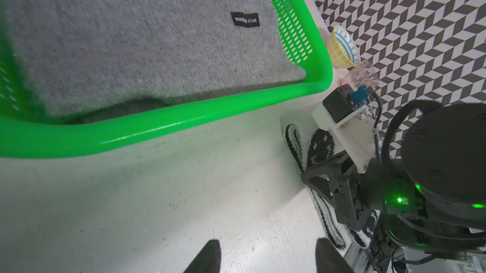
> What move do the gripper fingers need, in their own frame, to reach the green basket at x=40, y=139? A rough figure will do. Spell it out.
left by ten centimetres; up by five centimetres; forward by one centimetre
